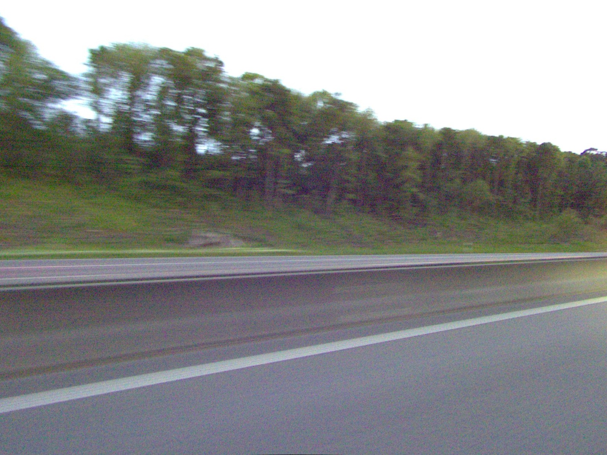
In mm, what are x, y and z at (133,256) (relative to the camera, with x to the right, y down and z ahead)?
(-9804, 1600, 21387)

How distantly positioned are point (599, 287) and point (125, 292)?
11943 mm

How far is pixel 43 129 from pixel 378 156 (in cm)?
5785

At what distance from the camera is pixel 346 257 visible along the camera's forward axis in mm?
24610

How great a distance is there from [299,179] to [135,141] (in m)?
32.4

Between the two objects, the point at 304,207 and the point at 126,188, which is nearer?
the point at 126,188

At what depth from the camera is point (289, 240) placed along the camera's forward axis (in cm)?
5217

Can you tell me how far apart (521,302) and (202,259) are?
52.4ft

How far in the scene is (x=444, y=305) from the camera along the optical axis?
694 centimetres

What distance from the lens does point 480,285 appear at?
7786 millimetres

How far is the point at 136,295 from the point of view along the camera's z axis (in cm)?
429

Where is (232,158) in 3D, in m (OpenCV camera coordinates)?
(-10.32, -9.67, 54.23)

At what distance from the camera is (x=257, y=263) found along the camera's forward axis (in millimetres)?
18847

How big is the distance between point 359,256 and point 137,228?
2870cm

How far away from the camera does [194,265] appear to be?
17.1 meters

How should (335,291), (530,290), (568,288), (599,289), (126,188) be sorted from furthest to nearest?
1. (126,188)
2. (599,289)
3. (568,288)
4. (530,290)
5. (335,291)

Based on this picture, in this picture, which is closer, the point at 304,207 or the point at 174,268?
the point at 174,268

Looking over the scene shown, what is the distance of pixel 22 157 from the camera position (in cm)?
4591

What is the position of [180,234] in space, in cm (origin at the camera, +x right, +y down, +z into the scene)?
(-1474, 82, 4455)

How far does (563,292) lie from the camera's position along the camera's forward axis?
923cm

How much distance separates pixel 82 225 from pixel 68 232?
275 cm

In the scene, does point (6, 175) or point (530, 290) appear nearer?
point (530, 290)

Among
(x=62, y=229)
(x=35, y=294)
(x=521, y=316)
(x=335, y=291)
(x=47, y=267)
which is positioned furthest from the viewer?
(x=62, y=229)
